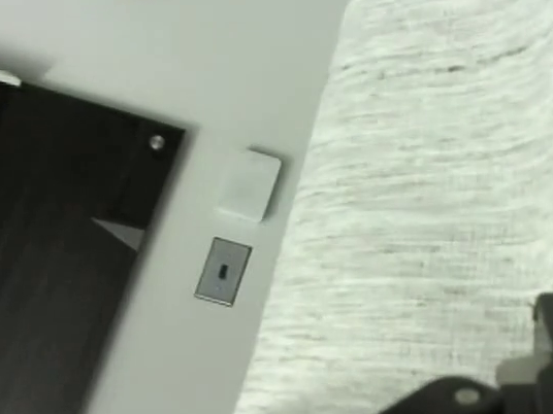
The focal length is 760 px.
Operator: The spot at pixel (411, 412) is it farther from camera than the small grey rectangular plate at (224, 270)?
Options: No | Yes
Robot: No
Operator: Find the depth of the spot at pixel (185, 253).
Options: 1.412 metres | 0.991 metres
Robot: 1.412 metres
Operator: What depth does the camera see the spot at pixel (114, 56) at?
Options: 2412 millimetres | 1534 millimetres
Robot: 1534 millimetres
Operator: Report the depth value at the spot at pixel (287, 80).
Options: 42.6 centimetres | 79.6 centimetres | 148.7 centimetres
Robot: 148.7 centimetres
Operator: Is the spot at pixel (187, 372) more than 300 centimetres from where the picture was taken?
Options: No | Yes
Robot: No
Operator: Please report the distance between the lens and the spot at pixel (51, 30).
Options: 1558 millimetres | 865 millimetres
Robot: 1558 millimetres
